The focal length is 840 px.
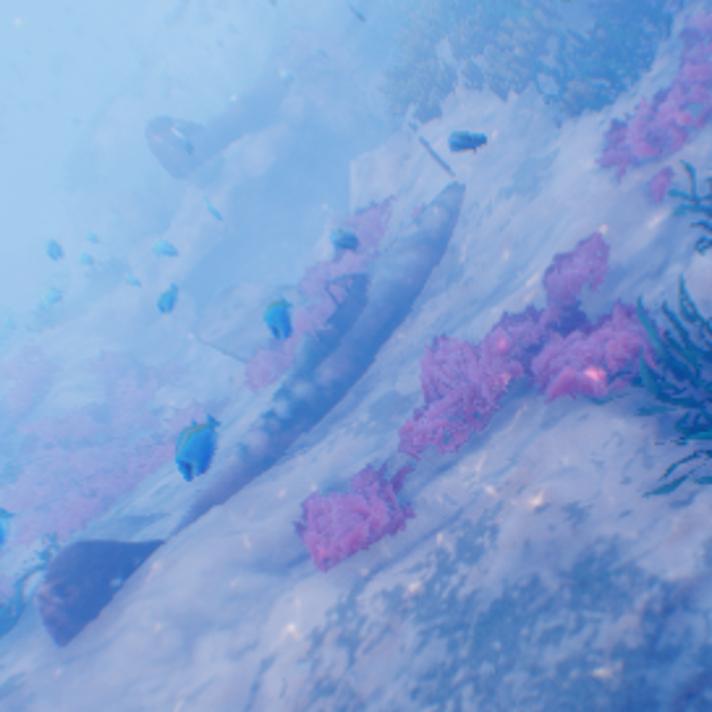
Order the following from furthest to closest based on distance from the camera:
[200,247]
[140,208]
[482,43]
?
[140,208], [200,247], [482,43]

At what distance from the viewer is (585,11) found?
54.3 ft

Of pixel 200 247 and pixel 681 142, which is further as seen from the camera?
pixel 200 247

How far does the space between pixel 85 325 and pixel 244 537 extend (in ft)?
67.9

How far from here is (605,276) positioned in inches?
437

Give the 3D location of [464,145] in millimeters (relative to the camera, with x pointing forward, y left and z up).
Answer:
(11974, -1585, 2848)

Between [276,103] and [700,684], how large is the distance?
25.6 meters

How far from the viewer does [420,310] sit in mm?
14693

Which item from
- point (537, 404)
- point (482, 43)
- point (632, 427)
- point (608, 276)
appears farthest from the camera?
point (482, 43)

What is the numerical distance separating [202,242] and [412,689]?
882 inches

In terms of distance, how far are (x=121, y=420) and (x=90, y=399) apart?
302 centimetres

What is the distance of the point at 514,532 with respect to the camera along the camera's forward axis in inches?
351

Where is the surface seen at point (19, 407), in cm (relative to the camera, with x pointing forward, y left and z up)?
(2517, 926, -163)

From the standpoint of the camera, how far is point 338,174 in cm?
2827

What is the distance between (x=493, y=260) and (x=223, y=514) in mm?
5952

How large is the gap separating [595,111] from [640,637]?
10147 millimetres

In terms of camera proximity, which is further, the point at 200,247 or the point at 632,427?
the point at 200,247

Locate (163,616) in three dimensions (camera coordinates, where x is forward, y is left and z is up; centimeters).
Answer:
(1093, 243, -342)

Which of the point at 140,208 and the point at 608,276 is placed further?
the point at 140,208

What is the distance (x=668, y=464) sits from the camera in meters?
7.82

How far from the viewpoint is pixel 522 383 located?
10.9 meters

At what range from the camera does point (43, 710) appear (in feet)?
34.8

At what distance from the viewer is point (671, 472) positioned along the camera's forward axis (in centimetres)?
810
